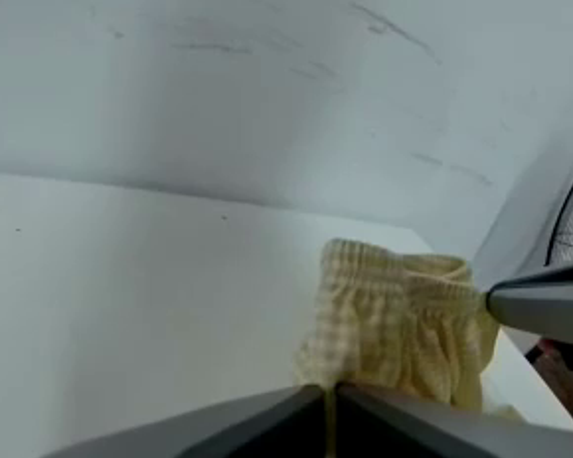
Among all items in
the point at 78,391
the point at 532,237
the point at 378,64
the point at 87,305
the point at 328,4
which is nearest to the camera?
the point at 78,391

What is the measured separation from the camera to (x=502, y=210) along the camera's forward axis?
2.076 feet

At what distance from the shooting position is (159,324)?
234 mm

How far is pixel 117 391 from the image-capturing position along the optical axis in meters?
0.18

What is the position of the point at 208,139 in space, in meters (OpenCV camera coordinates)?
(-0.100, -0.114, 0.370)

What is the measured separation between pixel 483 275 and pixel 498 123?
507 millimetres

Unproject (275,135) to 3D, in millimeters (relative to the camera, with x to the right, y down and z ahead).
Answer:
(-16, -125, 389)

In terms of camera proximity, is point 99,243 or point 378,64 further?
point 378,64

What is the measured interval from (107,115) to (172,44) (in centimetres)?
11.1

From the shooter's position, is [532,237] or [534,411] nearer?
[534,411]

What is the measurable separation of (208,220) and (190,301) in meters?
0.13

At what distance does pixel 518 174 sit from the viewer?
1.892 feet

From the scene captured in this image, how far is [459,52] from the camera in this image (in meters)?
0.37

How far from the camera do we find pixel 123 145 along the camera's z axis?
34.4 centimetres

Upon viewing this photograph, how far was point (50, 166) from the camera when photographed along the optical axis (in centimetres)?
32.8

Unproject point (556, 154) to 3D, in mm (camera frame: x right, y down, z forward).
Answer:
(689, -204, 580)

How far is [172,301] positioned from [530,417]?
1.343 feet

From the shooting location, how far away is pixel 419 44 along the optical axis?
35.7 centimetres

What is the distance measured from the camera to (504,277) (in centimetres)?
84.9

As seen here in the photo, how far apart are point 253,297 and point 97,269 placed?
15.0cm

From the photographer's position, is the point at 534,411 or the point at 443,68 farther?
the point at 443,68

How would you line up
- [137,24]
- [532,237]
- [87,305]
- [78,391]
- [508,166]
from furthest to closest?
[532,237] > [508,166] > [137,24] > [87,305] > [78,391]

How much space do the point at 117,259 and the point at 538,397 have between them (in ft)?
1.68
